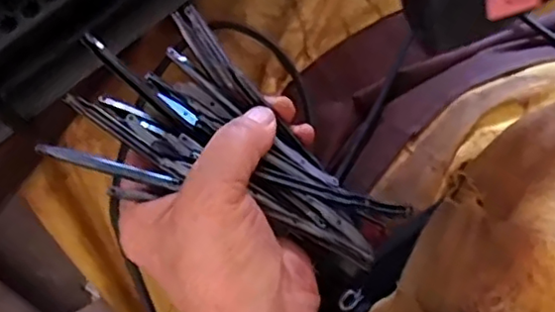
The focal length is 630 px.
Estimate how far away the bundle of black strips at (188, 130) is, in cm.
27.6
